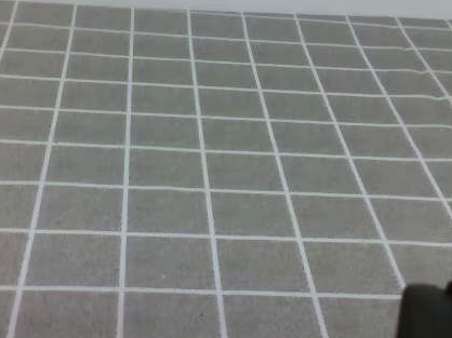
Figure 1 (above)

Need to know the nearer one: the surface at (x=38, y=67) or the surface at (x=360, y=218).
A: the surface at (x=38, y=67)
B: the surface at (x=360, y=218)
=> B
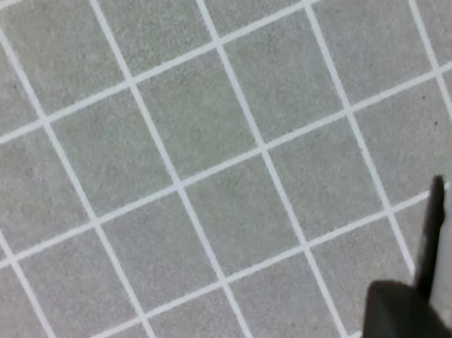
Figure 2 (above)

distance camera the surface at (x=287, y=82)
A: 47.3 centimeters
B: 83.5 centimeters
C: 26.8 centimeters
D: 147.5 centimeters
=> C
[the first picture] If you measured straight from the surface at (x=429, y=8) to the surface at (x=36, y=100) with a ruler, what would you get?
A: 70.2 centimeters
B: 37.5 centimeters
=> B
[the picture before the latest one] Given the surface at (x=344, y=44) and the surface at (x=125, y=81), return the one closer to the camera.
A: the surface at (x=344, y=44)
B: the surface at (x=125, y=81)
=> B
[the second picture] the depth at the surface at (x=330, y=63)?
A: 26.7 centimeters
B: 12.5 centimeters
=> A
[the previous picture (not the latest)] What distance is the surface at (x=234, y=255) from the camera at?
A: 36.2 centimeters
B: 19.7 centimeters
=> A
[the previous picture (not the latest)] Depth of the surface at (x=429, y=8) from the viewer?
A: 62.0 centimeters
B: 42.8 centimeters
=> A
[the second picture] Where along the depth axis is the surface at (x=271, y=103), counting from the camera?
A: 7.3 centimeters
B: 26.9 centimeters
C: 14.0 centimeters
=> B
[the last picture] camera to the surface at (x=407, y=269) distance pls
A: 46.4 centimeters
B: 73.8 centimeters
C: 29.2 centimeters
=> C
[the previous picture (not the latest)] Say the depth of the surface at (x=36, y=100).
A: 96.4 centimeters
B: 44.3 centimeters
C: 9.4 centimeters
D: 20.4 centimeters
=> B
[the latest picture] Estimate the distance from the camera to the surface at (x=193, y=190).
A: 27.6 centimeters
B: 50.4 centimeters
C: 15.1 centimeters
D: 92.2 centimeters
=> A
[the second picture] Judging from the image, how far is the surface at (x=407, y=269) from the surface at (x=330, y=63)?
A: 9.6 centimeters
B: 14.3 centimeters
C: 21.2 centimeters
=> A
